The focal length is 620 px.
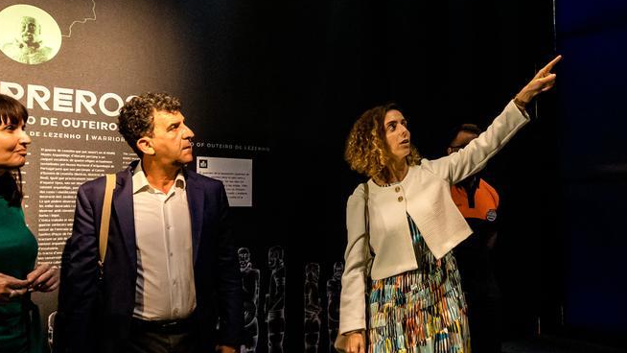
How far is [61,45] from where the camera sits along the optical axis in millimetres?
2980

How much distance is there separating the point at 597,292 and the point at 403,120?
2.73 meters

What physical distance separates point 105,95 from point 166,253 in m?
0.98

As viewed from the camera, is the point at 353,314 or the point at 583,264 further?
the point at 583,264

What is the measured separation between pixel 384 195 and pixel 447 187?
0.89 ft

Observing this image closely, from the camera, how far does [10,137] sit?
222 centimetres

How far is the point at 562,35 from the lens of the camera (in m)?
4.86

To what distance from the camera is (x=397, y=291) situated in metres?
2.59

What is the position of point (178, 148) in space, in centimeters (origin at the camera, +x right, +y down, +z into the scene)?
(-51, -11, 251)

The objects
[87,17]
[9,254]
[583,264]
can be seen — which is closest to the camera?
[9,254]

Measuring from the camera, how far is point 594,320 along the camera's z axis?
14.8ft

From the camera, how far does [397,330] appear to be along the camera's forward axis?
8.41ft

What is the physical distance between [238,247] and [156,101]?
1047mm

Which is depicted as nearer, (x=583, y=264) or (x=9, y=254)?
(x=9, y=254)

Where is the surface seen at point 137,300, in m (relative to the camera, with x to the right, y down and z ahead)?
(-0.65, 0.47, 2.44)

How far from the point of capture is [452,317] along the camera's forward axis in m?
2.57

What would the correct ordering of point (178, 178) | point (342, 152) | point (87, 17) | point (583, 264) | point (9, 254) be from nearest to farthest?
point (9, 254), point (178, 178), point (87, 17), point (342, 152), point (583, 264)

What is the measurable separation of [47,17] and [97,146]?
0.59m

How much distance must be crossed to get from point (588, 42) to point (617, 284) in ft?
6.12

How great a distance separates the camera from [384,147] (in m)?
2.71

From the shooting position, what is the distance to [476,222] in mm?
3697

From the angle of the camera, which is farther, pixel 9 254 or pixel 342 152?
pixel 342 152

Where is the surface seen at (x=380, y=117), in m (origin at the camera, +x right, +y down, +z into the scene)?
(0.30, -0.26, 2.74)
